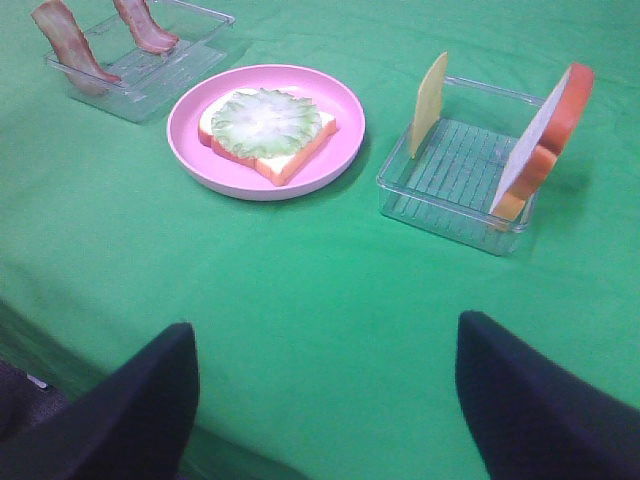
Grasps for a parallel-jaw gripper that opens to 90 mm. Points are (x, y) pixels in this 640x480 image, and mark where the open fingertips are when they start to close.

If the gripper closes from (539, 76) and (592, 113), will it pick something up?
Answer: No

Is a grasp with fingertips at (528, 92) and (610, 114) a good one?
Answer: Yes

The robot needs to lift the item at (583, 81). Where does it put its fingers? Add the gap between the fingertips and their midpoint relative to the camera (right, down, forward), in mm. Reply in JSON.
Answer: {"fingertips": [[542, 96], [594, 109]], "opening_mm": 42, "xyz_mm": [209, -100, 426]}

